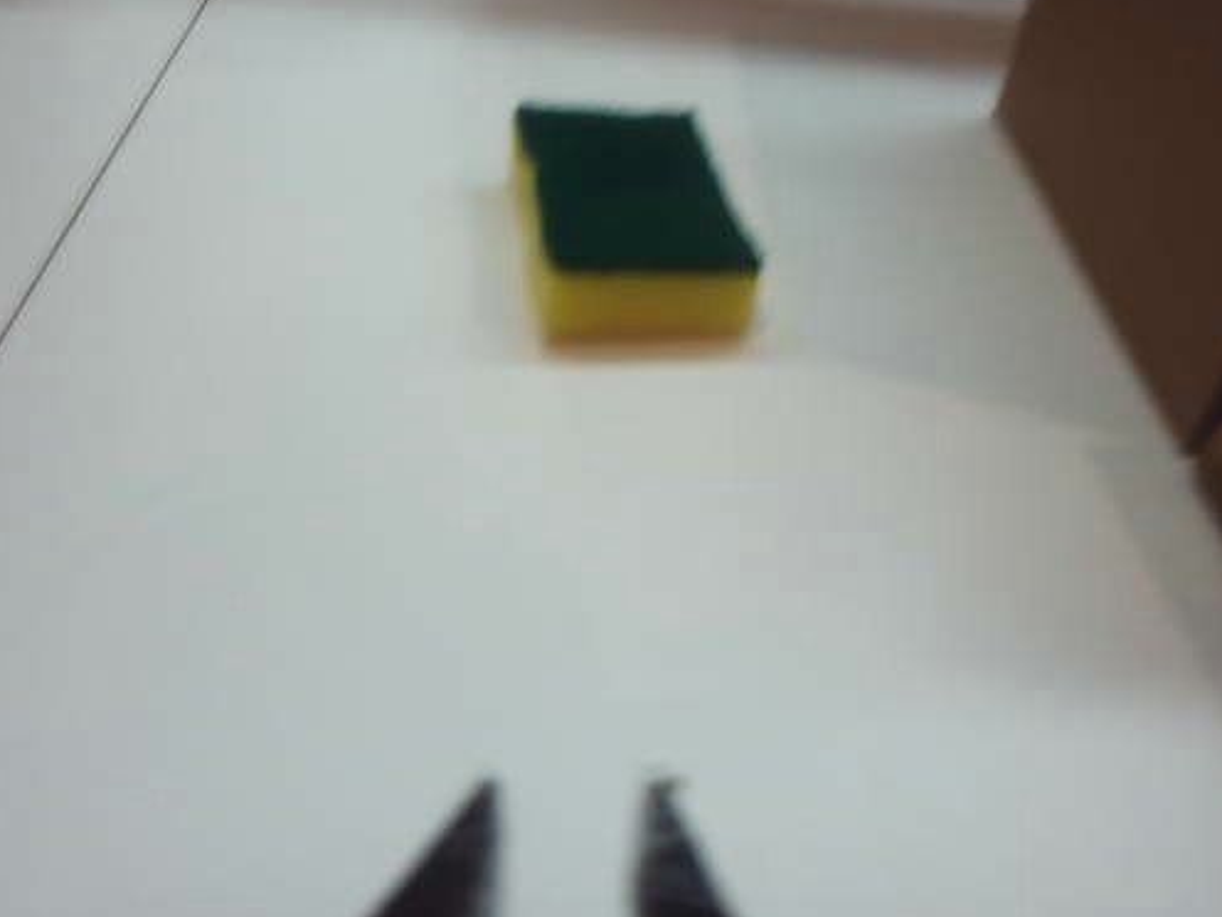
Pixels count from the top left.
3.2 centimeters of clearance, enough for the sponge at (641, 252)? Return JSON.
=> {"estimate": false}
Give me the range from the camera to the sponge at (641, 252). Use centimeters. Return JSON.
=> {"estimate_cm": 35.0}
